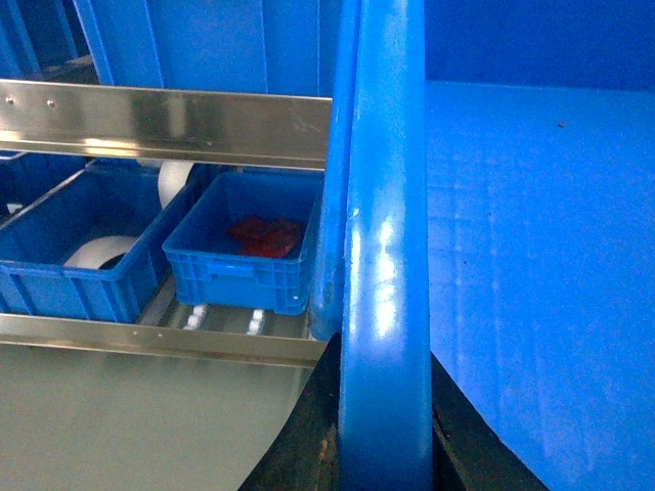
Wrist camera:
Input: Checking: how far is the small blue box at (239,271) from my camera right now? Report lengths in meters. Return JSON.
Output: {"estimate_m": 0.875}
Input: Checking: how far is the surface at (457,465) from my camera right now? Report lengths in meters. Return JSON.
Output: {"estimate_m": 0.064}
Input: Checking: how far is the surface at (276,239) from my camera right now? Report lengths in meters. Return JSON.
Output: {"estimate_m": 1.125}
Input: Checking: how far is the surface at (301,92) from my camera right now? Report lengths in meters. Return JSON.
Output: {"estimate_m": 0.532}
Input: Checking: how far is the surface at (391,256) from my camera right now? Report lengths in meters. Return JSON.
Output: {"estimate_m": 0.079}
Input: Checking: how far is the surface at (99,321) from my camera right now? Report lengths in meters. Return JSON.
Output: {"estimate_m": 0.890}
